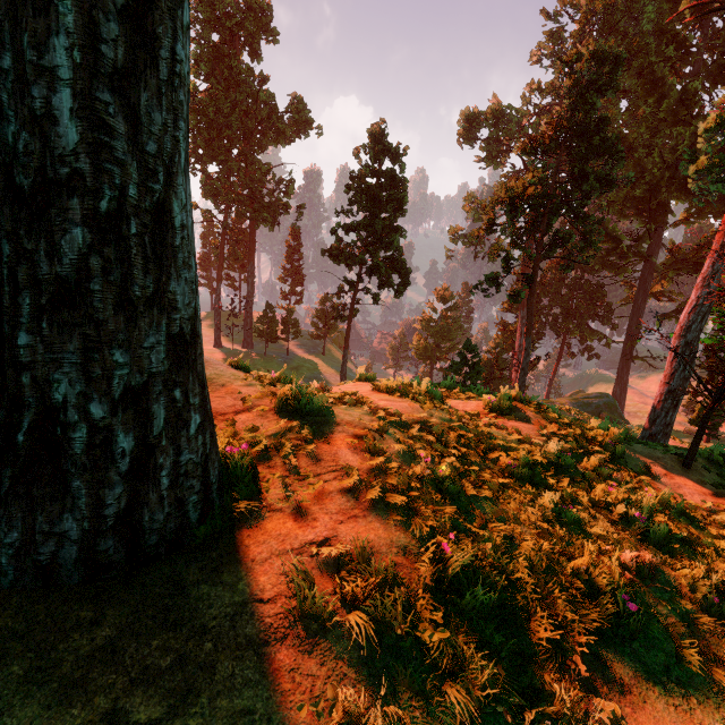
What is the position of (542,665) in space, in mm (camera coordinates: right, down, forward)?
(1307, 2206, 2639)

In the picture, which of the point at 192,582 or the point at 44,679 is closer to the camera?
the point at 44,679

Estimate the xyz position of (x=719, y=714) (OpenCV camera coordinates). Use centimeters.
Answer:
(261, 257, 264)

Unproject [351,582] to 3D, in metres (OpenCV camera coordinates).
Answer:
(-0.08, 1.54, 2.54)

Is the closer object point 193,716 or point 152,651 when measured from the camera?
point 193,716

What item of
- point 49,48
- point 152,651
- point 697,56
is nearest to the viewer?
point 49,48

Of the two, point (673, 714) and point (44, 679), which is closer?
point (44, 679)

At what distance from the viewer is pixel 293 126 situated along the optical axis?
3784 cm

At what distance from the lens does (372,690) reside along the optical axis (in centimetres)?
211

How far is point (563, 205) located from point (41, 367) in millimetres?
30921

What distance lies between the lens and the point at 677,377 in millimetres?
15578

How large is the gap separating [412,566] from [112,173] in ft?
11.0

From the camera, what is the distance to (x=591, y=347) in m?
54.8

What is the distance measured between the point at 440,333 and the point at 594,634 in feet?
157

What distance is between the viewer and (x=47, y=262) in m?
1.88

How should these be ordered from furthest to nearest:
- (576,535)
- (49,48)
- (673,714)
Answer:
(576,535)
(673,714)
(49,48)

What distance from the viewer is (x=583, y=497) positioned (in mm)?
5062

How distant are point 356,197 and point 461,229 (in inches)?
900

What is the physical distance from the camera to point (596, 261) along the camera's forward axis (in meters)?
45.2

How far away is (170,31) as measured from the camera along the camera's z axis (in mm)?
2008

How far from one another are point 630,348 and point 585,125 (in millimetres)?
35238

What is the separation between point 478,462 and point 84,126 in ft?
17.0

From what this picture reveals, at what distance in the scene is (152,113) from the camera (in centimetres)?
200
